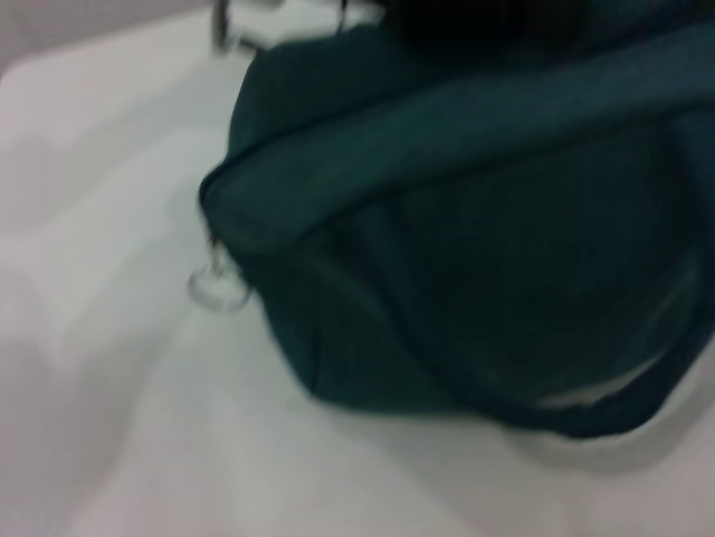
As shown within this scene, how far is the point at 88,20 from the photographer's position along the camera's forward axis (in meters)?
1.23

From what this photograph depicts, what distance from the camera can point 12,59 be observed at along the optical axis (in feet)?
4.09

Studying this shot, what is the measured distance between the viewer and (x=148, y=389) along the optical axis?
15.06 inches

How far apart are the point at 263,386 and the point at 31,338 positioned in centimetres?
15.5

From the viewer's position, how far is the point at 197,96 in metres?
0.56

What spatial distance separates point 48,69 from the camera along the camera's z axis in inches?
23.76

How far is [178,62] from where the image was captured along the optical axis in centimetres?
59.0

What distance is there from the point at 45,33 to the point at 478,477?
3.993 feet

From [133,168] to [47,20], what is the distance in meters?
0.88

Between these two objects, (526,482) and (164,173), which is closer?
(526,482)

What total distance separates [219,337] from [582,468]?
0.697ft

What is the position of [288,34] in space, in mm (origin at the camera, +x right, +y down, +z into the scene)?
(-68, -209, 602)

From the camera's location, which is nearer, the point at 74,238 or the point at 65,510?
the point at 65,510

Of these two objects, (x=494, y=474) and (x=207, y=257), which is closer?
(x=494, y=474)

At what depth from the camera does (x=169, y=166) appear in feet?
1.67

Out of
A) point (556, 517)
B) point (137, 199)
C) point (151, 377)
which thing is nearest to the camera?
point (556, 517)

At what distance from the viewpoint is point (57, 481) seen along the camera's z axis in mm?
352

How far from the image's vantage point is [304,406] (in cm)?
36.3

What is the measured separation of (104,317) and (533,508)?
27.5 cm

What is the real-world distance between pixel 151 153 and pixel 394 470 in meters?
0.32

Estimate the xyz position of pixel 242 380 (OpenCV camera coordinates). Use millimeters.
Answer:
(-68, 62, 379)

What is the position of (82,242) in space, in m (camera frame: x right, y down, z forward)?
(-0.194, -0.019, 0.467)

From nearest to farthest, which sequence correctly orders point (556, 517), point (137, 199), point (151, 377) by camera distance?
point (556, 517) < point (151, 377) < point (137, 199)
